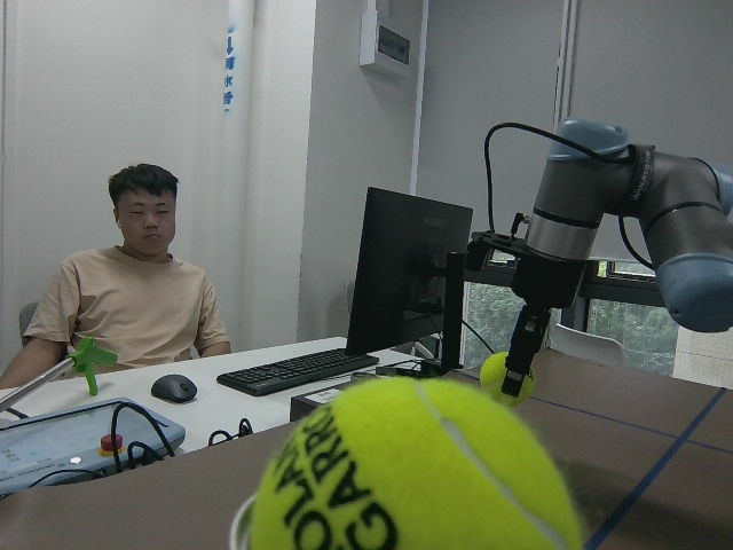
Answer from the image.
Prompt: What's the camera depth reading for the spot at pixel (218,123)? Answer in a sentence.
Response: The distance from the camera to the spot at pixel (218,123) comes out to 268 cm.

Prompt: Depth to the spot at pixel (215,205), please. Answer in a sentence.
Response: From the lens, the spot at pixel (215,205) is about 259 cm away.

Prompt: Depth of the spot at pixel (222,211) from the viewer? Answer in a sentence.
Response: In camera coordinates, the spot at pixel (222,211) has a depth of 249 cm.

Prompt: How far apart, point to point, are the spot at pixel (222,211) and the spot at pixel (245,187)? Answer in a sentence.
Response: The spot at pixel (222,211) and the spot at pixel (245,187) are 16 cm apart.

Prompt: Distance from the spot at pixel (300,158) to the spot at pixel (163,282)? Answer in a sentence.
Response: In the real scene, the spot at pixel (163,282) and the spot at pixel (300,158) are separated by 93 cm, point to point.

Prompt: Check which of the spot at pixel (163,282) and the spot at pixel (235,210) is farther from the camera. Answer in a sentence.
Response: Of the spot at pixel (163,282) and the spot at pixel (235,210), the one farther from the camera is the spot at pixel (235,210).

